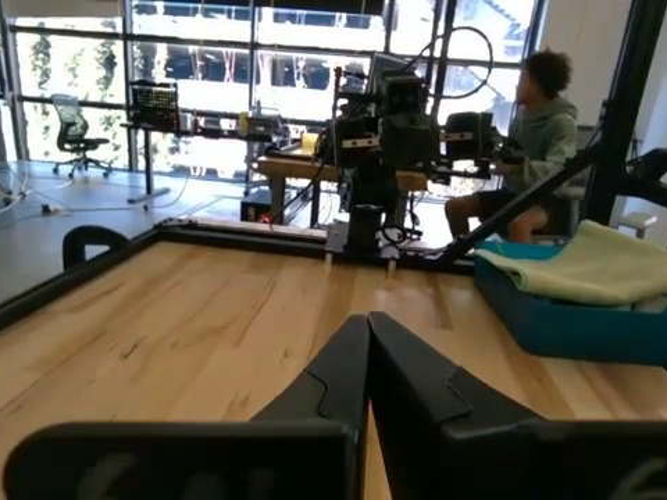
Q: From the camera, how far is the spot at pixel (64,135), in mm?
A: Approx. 4519mm.
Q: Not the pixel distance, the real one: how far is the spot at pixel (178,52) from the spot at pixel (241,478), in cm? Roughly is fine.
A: Approx. 487cm.
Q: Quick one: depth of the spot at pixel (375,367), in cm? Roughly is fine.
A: Approx. 9cm.
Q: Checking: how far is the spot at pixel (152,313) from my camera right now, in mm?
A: Approx. 530mm.
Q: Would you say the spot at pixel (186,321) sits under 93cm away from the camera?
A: Yes.
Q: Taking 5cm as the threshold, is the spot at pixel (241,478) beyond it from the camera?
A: No.
